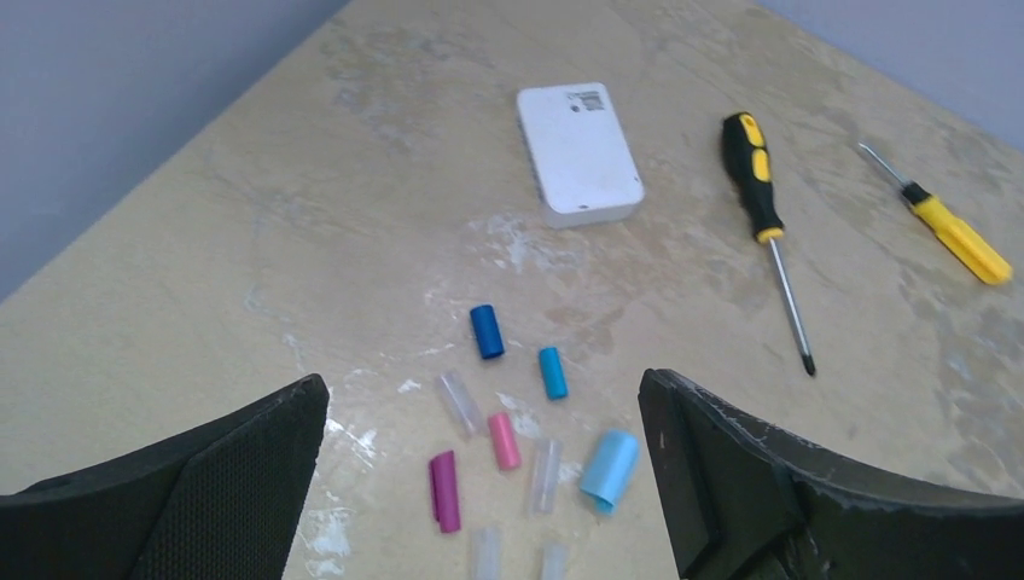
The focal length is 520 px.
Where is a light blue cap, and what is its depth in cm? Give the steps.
Pixel: (609, 470)
Edge pixels: (594, 500), (629, 434)
Size in the image = sqrt((629 - 594)^2 + (500 - 434)^2) = 75 px
Actual size: about 4.1 cm
Depth = focal length * actual size / size in the image = 520 * 4.1 / 75 = 28.4 cm
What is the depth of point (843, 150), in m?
0.426
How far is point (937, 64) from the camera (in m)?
0.442
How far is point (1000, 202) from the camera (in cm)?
43.1
